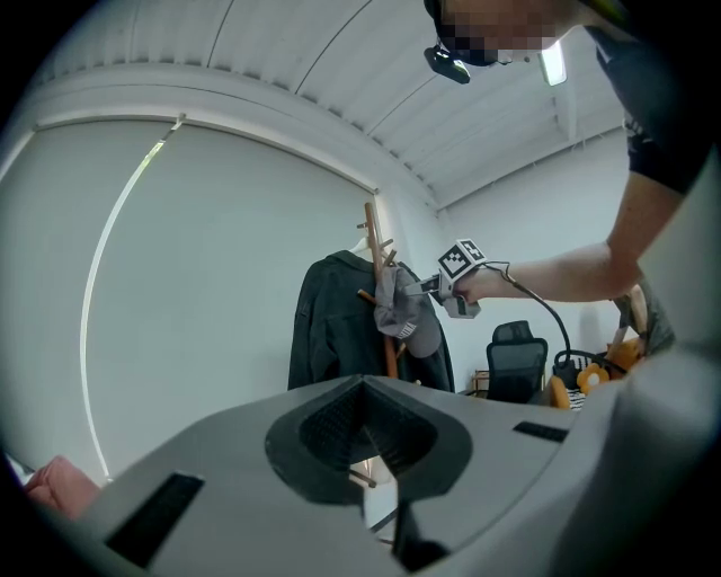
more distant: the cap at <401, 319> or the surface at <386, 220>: surface at <386, 220>
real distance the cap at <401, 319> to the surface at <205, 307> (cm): 84.5
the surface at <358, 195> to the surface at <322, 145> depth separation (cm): 37.2
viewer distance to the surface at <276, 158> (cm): 108.9
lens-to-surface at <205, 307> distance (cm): 62.4
